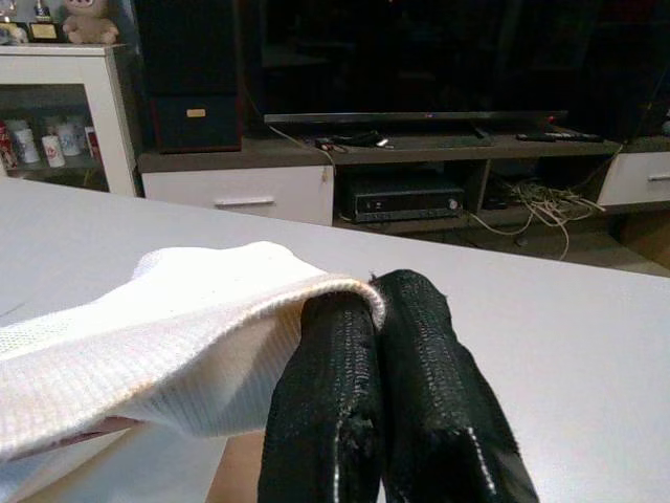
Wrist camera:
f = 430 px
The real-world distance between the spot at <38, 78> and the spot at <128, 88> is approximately 20.5 cm.
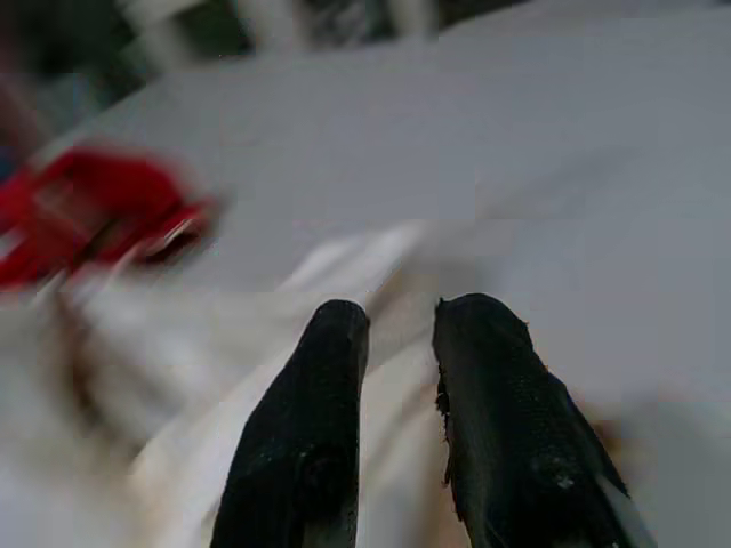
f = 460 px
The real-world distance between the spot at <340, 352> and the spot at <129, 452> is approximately 17.6 cm.
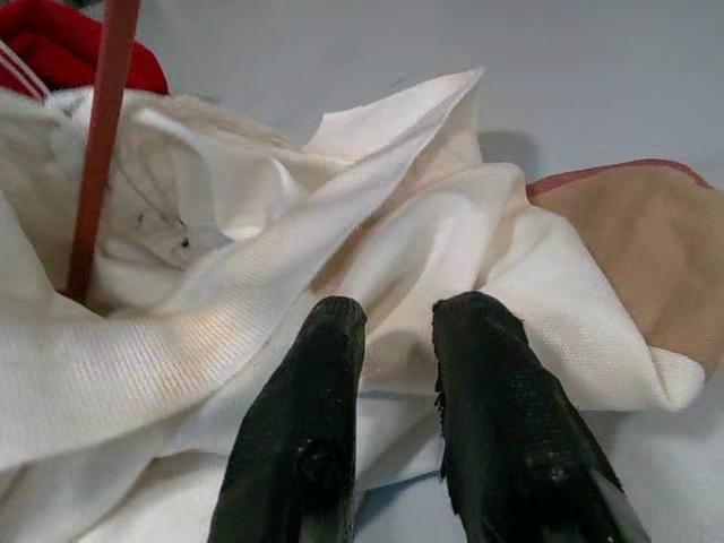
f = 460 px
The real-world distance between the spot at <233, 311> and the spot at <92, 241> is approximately 8.7 cm.
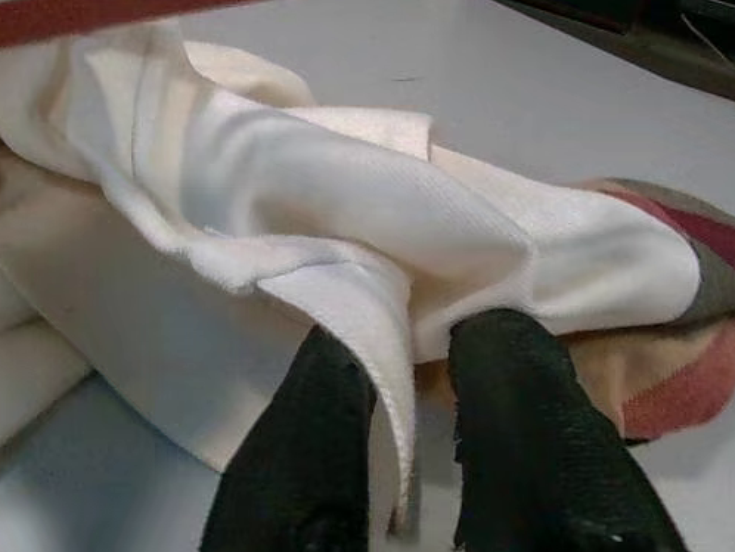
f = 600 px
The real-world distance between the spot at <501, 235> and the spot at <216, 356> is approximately 6.7 cm.
